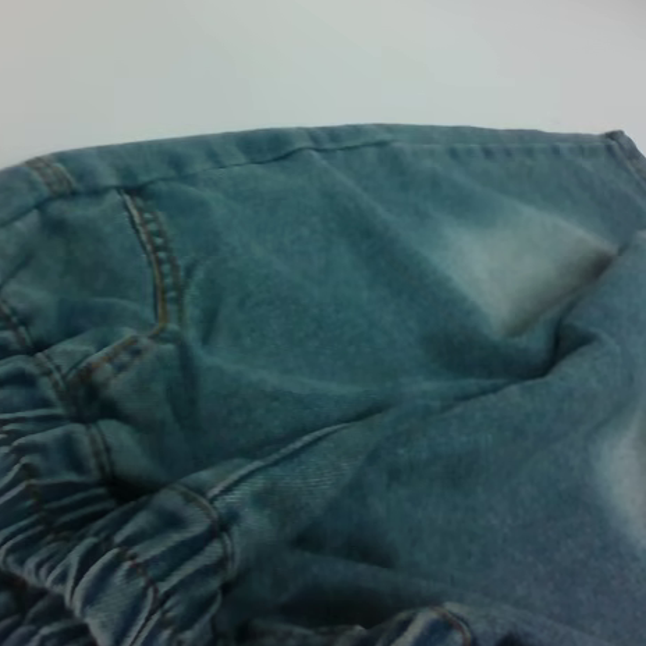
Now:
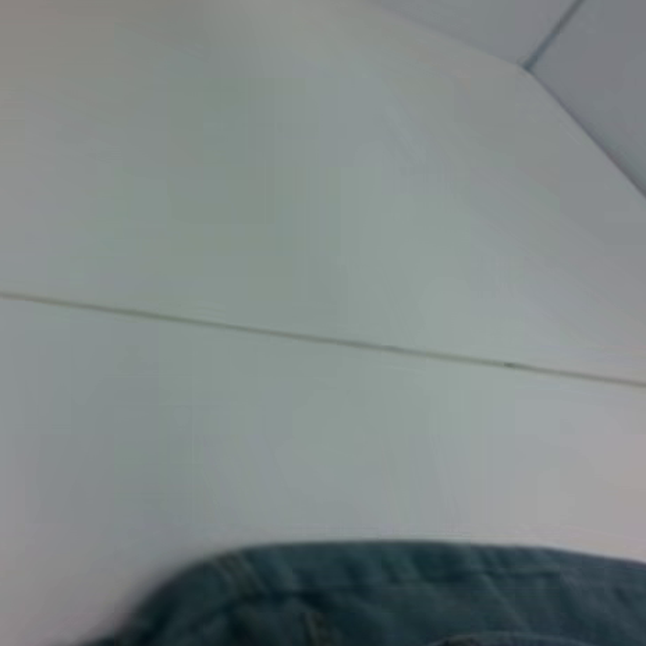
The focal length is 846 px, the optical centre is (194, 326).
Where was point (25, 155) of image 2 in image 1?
out of view
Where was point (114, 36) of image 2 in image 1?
out of view
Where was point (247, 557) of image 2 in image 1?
[57, 159]
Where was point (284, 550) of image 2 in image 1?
[97, 150]
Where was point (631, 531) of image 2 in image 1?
[465, 102]
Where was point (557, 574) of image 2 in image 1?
[388, 143]
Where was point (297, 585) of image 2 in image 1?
[115, 179]
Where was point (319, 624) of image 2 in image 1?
[143, 209]
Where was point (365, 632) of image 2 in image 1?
[192, 211]
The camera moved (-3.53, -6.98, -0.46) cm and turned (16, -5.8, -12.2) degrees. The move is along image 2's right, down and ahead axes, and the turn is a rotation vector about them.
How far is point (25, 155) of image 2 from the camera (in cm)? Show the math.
In image 1: out of view, so can't triangulate
Depth by eye: about 47.0 cm
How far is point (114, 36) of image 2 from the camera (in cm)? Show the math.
In image 1: out of view, so can't triangulate
Depth by eye: about 63.4 cm
